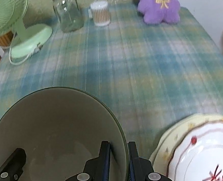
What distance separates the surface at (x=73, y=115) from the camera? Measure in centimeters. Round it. 14 centimeters
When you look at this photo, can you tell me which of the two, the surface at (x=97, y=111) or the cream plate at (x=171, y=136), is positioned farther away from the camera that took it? the cream plate at (x=171, y=136)
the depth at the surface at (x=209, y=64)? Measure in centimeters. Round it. 33 centimeters
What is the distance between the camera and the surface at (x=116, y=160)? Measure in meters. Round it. 0.10 meters
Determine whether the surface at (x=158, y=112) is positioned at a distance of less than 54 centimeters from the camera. yes
